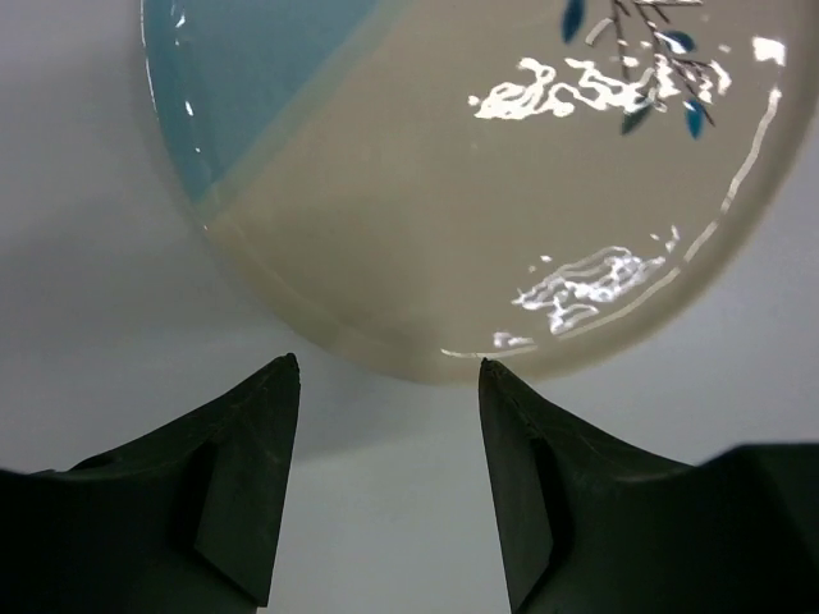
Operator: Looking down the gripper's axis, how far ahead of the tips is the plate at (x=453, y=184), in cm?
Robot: Around 5.5 cm.
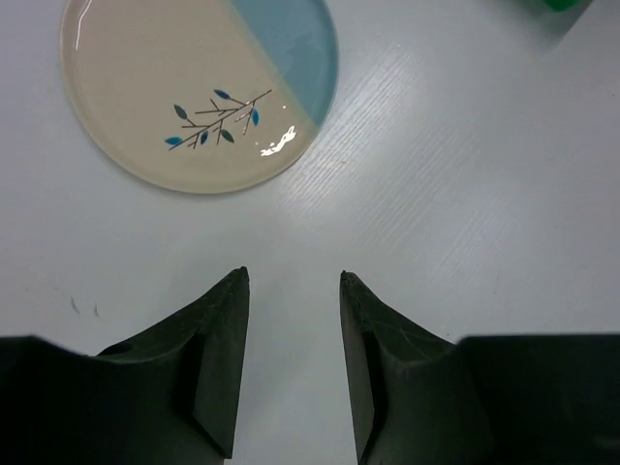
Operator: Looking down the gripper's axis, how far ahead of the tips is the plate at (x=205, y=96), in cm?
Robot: Around 18.9 cm.
